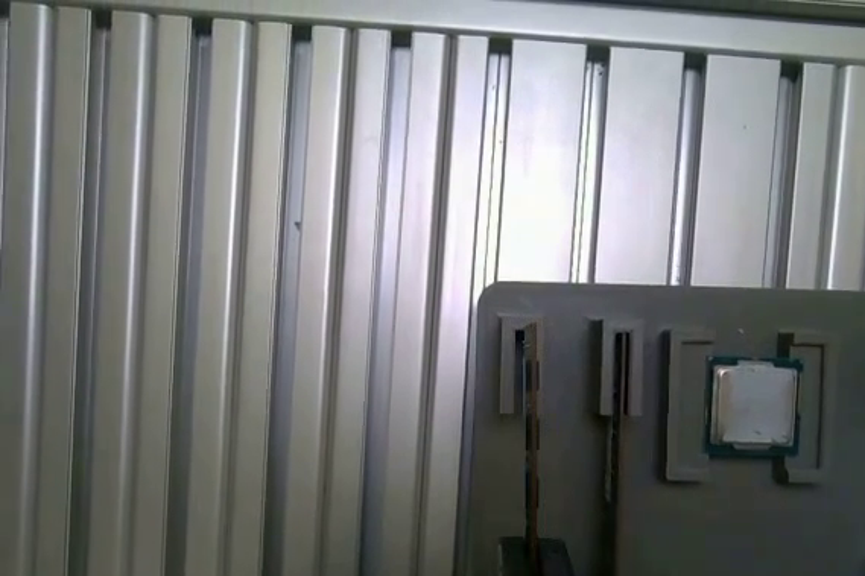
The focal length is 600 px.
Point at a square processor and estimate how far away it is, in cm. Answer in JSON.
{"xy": [754, 418], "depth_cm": 22.3}
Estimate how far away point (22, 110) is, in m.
0.24
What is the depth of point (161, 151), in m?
0.24
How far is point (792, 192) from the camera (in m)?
0.24
